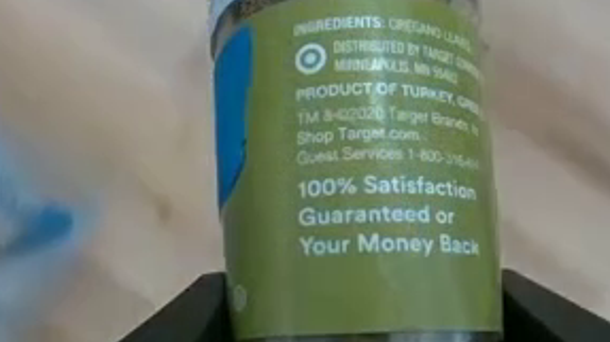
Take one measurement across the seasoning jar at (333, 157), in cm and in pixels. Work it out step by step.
True size ≈ 3.9 cm
Edge pixels: (221, 160), (490, 154)
Size in pixels = sqrt((490 - 221)^2 + (160 - 154)^2) = 269 px
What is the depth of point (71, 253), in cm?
35.6
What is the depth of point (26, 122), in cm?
36.4
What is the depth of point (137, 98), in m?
0.353
